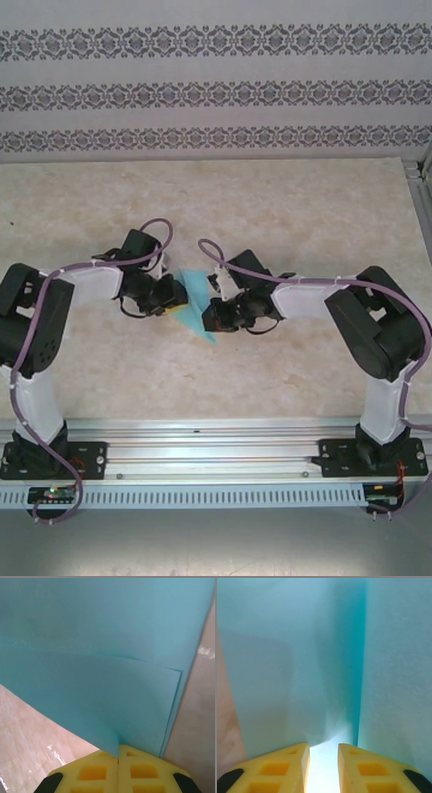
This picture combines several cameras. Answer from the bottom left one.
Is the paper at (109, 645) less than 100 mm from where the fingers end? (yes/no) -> Yes.
